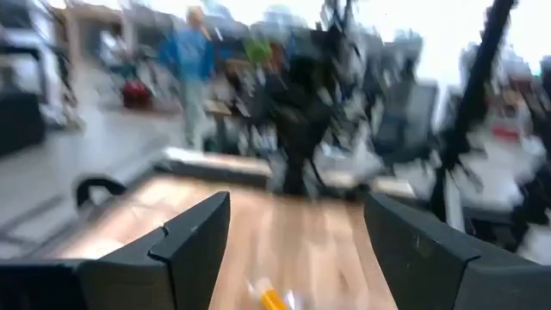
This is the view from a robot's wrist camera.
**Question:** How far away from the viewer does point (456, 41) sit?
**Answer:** 356.6 centimetres

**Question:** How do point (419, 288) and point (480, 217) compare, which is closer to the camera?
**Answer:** point (419, 288)

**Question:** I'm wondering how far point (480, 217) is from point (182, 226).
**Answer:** 81.7 centimetres

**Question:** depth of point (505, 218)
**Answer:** 69.3 centimetres

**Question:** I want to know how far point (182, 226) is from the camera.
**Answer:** 7.4 centimetres

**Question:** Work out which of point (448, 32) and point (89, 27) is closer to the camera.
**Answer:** point (448, 32)

